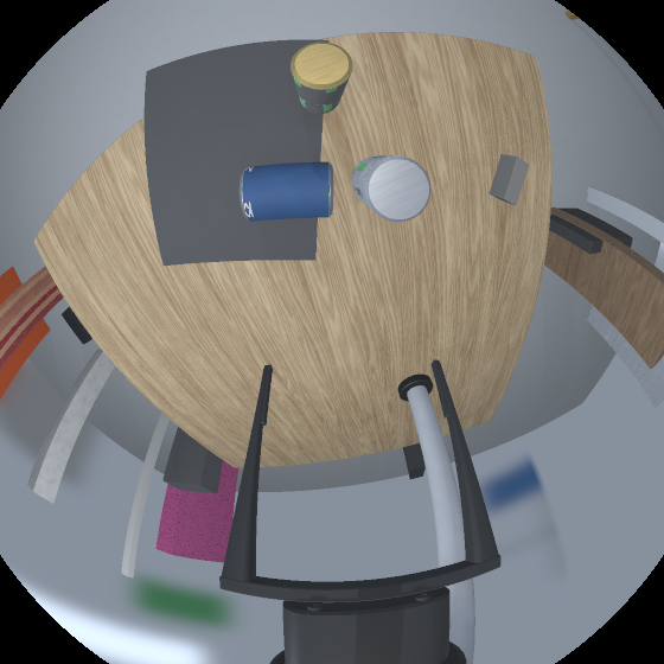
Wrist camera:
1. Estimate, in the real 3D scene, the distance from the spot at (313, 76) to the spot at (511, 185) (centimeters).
roughly 31.4 cm
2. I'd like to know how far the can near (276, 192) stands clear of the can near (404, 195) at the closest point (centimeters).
roughly 2.9 cm
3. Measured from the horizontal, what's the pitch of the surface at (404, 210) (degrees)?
roughly 0°
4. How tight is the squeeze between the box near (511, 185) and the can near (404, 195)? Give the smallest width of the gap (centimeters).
roughly 15.7 cm
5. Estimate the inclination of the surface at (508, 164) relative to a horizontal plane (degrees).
roughly 89°
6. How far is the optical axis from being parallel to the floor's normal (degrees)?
roughly 39°
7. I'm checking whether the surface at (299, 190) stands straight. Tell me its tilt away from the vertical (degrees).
roughly 83°
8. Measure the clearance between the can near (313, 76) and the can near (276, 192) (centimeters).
roughly 7.1 cm
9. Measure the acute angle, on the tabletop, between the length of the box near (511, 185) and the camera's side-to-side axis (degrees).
roughly 79°
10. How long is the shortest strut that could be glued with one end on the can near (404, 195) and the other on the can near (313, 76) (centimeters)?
roughly 8.3 cm
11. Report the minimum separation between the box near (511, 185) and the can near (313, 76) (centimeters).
roughly 26.4 cm
